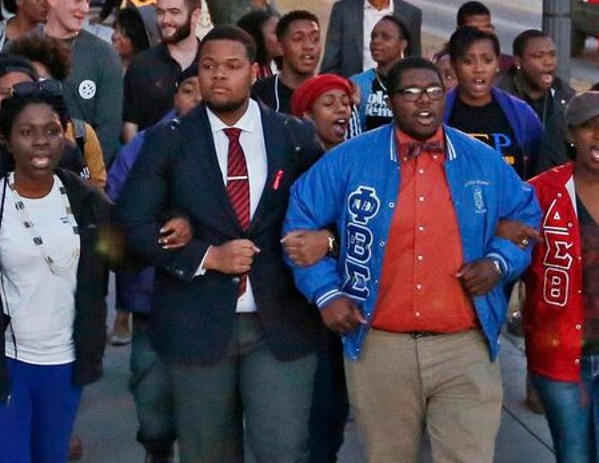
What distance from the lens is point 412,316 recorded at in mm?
5766

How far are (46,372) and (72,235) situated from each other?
435 millimetres

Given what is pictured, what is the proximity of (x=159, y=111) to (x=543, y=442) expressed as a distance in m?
2.62

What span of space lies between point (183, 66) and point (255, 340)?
12.5ft

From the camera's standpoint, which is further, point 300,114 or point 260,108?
point 300,114

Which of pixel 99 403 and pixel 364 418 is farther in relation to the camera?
pixel 99 403

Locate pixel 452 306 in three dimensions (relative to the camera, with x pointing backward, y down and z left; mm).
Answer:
(-5772, 233, -478)

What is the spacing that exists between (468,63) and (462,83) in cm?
10

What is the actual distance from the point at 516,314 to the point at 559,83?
1.95m

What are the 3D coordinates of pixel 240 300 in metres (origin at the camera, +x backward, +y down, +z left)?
(-5.90, 0.22, 0.19)

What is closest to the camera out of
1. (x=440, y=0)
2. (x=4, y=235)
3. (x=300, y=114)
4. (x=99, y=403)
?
(x=4, y=235)

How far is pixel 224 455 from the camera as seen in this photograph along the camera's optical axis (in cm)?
610

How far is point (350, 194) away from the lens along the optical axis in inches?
231

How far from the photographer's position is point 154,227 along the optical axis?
584 centimetres

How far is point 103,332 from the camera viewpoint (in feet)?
19.2

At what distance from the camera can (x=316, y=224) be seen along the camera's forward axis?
232 inches

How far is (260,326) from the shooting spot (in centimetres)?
592

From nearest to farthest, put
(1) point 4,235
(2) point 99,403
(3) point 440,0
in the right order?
(1) point 4,235
(2) point 99,403
(3) point 440,0

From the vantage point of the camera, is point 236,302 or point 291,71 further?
point 291,71

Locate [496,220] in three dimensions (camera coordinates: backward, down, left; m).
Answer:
(-5.88, -0.03, -0.63)

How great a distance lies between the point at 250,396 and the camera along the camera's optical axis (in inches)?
236

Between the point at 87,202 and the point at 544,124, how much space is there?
315 centimetres

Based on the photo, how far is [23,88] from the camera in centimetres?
575
